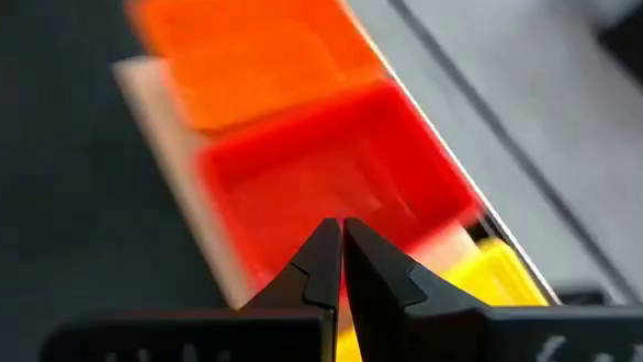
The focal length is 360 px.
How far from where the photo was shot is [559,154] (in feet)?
4.904

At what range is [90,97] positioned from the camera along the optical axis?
1.032 feet

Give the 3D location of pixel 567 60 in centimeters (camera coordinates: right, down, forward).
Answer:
(120.6, -58.8, 174.9)

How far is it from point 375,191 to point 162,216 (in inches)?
6.79

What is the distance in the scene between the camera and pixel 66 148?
0.960ft

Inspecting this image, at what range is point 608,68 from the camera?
71.14 inches

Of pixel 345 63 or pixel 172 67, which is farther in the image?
pixel 345 63

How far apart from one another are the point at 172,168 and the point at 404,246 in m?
0.180

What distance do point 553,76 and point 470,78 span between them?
49.1 centimetres

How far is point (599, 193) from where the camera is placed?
1475mm

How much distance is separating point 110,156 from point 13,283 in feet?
0.371

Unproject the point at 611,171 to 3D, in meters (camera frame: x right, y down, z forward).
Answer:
(1.238, -0.040, 1.531)

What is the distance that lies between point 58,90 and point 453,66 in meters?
1.517

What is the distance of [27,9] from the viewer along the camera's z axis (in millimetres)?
333

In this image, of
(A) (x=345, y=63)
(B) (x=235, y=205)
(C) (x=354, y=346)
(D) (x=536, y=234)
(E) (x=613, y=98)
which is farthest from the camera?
(E) (x=613, y=98)

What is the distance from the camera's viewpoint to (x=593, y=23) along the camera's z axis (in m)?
1.912

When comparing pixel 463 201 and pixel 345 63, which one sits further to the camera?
pixel 345 63

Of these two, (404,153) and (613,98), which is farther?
(613,98)

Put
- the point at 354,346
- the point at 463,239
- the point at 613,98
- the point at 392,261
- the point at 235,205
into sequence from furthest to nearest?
the point at 613,98 > the point at 235,205 > the point at 463,239 > the point at 354,346 > the point at 392,261

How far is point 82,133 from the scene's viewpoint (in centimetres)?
30.0

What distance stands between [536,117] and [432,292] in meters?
1.752

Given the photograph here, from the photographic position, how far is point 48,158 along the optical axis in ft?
0.939

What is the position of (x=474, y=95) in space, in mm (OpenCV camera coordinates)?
(632, -352, 1481)
